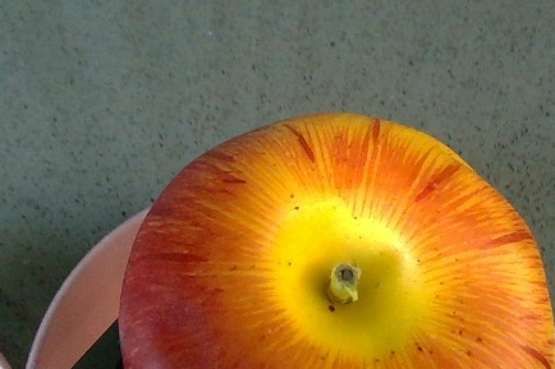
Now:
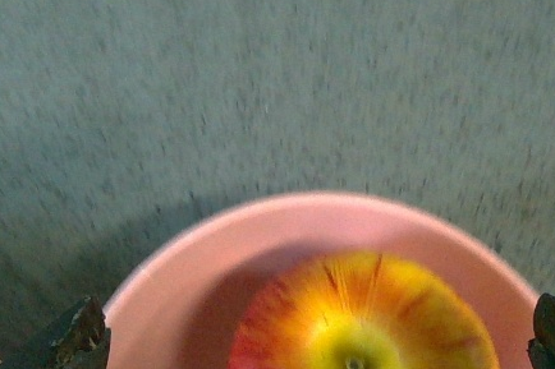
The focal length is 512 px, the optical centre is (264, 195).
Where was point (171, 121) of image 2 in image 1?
[134, 140]
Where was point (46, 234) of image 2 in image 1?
[28, 242]
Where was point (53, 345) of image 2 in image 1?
on the gripper
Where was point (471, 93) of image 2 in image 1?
[398, 97]
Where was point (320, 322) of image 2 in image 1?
moved
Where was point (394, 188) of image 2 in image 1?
hidden
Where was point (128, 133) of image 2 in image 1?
[96, 153]
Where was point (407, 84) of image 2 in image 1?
[341, 93]
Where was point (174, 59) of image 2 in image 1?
[135, 87]
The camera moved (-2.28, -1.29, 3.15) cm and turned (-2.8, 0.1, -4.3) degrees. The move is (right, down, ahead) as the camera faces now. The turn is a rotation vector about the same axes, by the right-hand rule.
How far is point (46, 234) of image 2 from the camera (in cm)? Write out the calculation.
Same point in image 1: (28, 242)
Lens distortion: small
Corrected for the turn = (28, 242) rotated by (2.8, -0.1, 4.3) degrees = (26, 199)
Parallax in y = 199 - 234 = -35 px
Pixels from centre = 199 - 195 = 4 px
Depth = (focal length × move down - pixels from centre × move ahead) / parallax = (512 × (-1.29) - 4 × 3.15) / (-35) = (-660.48 - 12.6) / (-35) = -673.08 / (-35) = 19.2 cm
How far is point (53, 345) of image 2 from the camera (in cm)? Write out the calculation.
Same point in image 1: it moves with the camera, so can't triangulate
Depth by eye ≈ 8.1 cm
